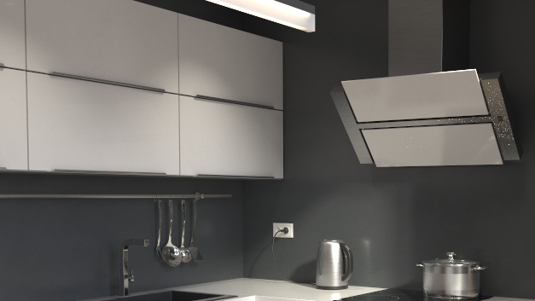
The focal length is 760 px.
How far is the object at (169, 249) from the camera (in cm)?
411.8
